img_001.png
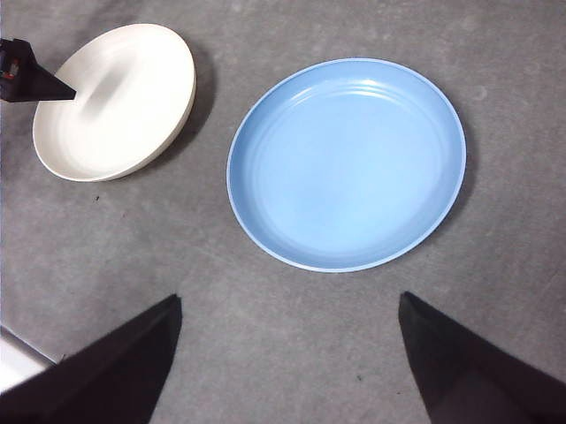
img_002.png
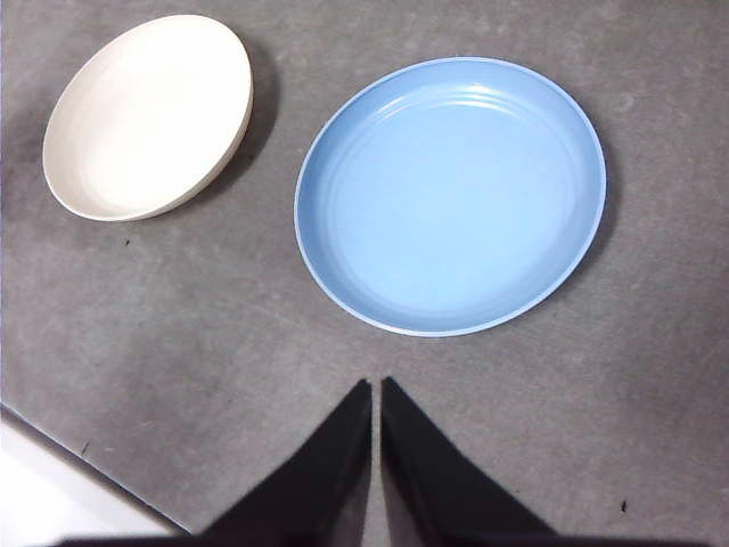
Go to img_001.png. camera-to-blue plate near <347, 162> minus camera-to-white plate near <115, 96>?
-10.5 cm
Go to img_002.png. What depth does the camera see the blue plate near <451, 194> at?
35.3 cm
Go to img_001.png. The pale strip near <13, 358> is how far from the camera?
37.7 cm
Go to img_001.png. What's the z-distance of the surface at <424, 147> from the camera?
33.9 cm
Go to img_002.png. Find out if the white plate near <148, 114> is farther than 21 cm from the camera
yes
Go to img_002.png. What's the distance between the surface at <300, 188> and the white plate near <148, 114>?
19.1 cm
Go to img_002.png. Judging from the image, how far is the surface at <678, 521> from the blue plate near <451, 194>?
22.6 cm
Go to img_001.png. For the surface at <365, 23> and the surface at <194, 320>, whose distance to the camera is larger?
the surface at <365, 23>
